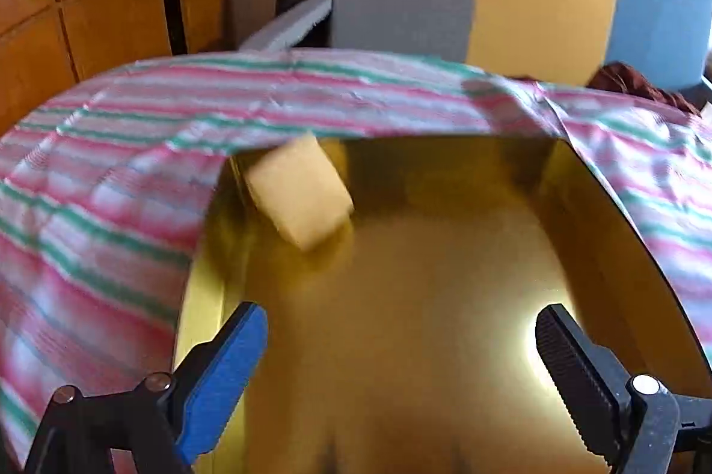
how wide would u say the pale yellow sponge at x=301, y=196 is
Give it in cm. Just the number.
5.2

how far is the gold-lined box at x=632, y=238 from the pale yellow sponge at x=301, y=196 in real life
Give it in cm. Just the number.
21.7

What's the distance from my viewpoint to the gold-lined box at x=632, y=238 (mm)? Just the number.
214

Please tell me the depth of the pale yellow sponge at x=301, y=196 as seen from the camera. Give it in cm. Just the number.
21.4

